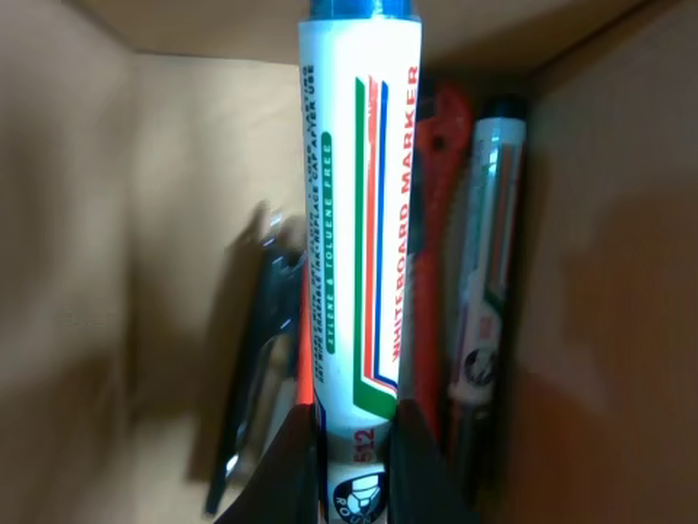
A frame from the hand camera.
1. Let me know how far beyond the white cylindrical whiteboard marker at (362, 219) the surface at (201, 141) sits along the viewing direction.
The surface at (201, 141) is farther by 92 millimetres.
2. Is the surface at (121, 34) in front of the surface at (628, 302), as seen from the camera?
no
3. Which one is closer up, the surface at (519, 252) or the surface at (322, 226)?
That would be the surface at (322, 226).
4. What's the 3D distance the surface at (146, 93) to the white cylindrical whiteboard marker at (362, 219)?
roughly 125 millimetres
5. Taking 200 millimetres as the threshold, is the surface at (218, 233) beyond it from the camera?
no
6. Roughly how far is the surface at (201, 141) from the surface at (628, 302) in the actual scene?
132 millimetres or so.
